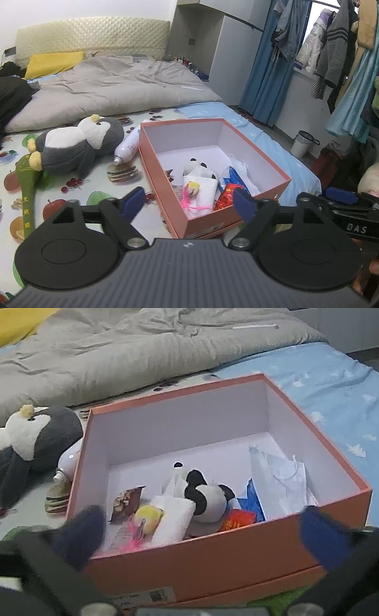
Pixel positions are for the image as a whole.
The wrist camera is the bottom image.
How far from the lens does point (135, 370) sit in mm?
845

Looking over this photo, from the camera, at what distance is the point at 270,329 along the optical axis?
102.9cm

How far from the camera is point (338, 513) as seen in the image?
1.014 ft

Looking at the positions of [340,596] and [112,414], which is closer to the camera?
[340,596]

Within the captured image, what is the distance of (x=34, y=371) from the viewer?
0.970 meters

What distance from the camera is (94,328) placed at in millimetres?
1207

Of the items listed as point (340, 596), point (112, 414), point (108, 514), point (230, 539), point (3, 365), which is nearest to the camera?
point (340, 596)

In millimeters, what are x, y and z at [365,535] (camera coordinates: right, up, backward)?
(48, -21, -88)

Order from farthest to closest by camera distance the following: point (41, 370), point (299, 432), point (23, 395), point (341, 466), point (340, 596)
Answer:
1. point (41, 370)
2. point (23, 395)
3. point (299, 432)
4. point (341, 466)
5. point (340, 596)

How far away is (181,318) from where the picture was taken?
3.785 ft

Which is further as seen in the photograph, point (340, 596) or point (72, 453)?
point (72, 453)

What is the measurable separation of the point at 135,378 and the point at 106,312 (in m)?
0.559

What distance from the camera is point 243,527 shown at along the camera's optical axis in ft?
0.980

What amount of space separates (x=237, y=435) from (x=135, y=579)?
0.382 m

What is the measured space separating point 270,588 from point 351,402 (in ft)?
1.586

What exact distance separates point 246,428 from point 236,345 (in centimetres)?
40.3

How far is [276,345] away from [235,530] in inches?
31.82

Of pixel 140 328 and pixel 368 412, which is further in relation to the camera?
pixel 140 328

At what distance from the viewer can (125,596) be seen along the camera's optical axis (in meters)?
0.327

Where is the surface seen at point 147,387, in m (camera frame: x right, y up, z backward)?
(-0.108, 0.189, -0.882)

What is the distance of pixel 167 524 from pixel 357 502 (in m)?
0.211

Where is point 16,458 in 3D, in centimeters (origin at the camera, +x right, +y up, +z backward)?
(-30.9, 0.0, -58.1)

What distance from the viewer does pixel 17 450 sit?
0.583 meters
